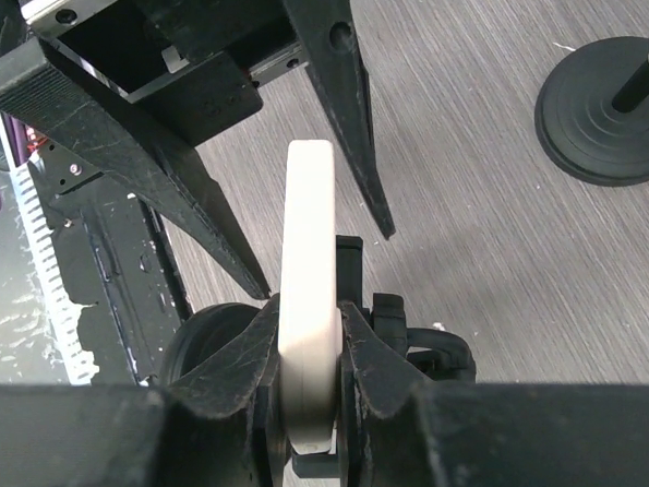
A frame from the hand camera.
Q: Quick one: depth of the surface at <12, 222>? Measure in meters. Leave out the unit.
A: 0.477
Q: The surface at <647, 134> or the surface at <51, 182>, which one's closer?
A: surface at <647, 134>
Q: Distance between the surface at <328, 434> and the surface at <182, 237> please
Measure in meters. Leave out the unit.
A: 0.358
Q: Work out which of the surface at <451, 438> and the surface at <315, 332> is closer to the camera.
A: surface at <451, 438>
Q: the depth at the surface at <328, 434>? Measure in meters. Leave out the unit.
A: 0.102
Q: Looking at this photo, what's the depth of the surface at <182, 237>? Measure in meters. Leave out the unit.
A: 0.432
